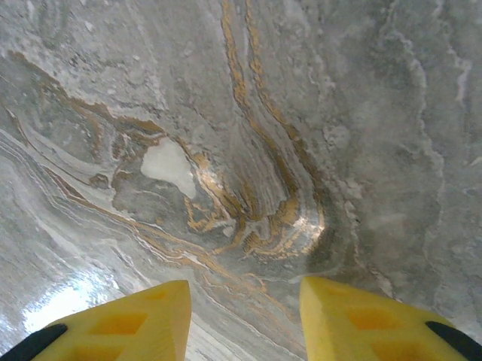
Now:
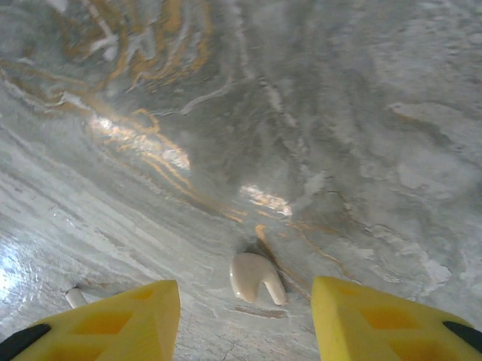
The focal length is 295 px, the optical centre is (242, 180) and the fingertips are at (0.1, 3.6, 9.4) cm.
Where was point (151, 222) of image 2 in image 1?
[249, 356]
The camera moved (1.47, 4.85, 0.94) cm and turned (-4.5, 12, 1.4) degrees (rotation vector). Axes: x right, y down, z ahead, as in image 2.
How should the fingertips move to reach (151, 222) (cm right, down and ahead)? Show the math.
Same point in image 1: (249, 356)
Lens distortion: small
With the camera's turn undone = (249, 356) rotated by (4.5, -12, -1.4) degrees = (192, 329)
Shift in y = 329 - 222 = 107 px
Pixels from centre = 329 - 180 = 149 px
Depth = (focal length * move down - pixels from centre * move ahead) / shift = (295 * 4.85 - 149 * 0.94) / 107 = (1430.75 - 140.06) / 107 = 1290.69 / 107 = 12.1 cm
Right of the camera = (x - centre x) * depth / focal length = (151 - 242) * 12.1 / 295 = -3.7 cm
Down from the camera = (y - centre y) * depth / focal length = (222 - 180) * 12.1 / 295 = 1.7 cm
From the fingertips = (right, down, depth) - fingertips = (-3.7, 1.7, 12.1) - (0.1, 3.6, 9.4) = (-3.8, -1.9, 2.7) cm
Between the fingers? no
